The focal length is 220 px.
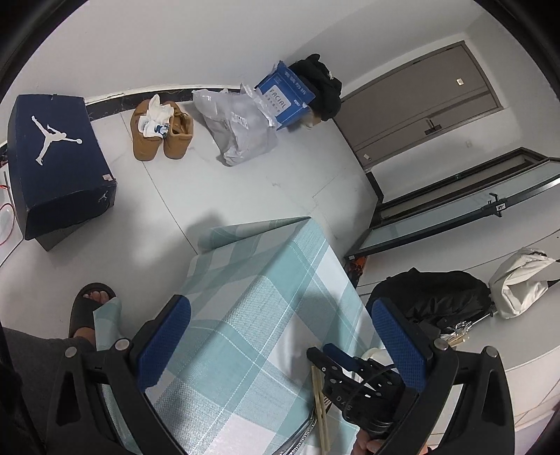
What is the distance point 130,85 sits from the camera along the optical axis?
1.195ft

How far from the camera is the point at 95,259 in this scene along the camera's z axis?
326mm

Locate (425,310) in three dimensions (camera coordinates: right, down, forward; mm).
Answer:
(368, 179, 434)

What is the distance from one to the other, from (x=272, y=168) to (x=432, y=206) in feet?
3.476

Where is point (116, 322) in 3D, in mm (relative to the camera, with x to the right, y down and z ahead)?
(-221, 112, 215)

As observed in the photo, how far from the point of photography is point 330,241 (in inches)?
39.70

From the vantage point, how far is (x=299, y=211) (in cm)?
88.9

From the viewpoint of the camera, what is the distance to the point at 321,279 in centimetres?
25.3

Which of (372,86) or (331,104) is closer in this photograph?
(331,104)

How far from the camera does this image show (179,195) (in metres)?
0.518

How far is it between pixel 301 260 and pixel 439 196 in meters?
1.561

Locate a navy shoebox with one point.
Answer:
(53,158)

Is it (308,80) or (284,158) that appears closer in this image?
(308,80)

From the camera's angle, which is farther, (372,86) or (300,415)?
(372,86)

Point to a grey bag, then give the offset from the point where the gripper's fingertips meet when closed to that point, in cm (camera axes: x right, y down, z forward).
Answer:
(242, 126), offset (-11.7, -38.5, 46.8)

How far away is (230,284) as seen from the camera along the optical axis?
0.697ft

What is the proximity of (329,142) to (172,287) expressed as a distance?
1434mm

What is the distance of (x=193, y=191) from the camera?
55.0 centimetres

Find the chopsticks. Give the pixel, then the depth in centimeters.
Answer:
[320,410], 18.2 centimeters

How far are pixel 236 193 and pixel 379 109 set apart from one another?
1.677 meters

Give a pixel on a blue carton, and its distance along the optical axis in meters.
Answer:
[284,95], 0.801 meters
